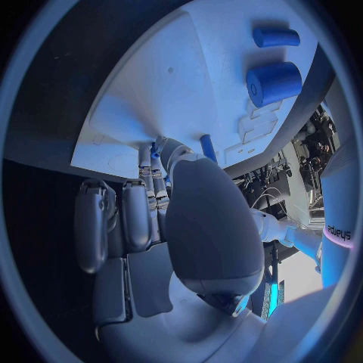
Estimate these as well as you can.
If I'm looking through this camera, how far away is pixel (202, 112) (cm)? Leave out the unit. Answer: 11.2
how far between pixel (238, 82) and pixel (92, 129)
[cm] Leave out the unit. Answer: 16.9
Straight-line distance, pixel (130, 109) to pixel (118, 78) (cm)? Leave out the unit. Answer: 3.1
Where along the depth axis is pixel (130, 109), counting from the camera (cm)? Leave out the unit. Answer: 8.6
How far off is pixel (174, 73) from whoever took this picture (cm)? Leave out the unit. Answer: 6.7
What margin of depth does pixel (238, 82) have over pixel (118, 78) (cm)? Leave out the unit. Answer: 2.3
